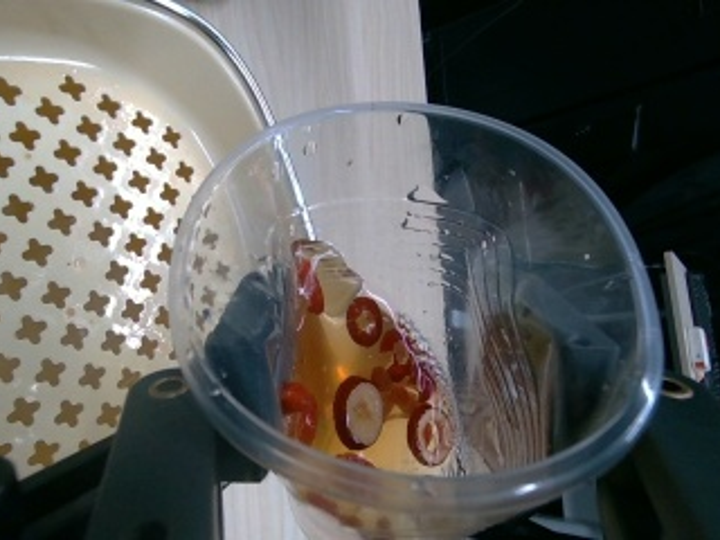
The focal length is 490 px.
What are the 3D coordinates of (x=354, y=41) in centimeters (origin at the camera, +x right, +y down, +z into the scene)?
(-0.5, -21.4, 45.7)

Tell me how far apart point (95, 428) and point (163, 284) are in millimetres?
48

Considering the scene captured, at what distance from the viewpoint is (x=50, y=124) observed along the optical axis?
138mm

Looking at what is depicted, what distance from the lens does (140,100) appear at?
0.16 meters

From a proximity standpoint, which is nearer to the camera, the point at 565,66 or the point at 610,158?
the point at 565,66

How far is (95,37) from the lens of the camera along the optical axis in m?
0.14

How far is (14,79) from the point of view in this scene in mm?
132

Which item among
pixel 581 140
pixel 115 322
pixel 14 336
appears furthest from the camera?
pixel 581 140

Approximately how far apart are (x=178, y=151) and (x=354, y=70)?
1.049 feet

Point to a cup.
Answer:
(419, 304)

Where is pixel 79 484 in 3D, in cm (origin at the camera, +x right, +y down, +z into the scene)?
(-3.7, 2.9, 6.3)

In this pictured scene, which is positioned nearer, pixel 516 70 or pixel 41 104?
pixel 41 104

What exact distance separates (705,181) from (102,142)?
2041 mm

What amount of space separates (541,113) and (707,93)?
0.47 meters

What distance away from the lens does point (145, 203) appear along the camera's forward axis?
158 millimetres

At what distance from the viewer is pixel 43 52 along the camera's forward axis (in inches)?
5.35

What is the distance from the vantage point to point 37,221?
0.13 m

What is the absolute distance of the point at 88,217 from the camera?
0.14 meters
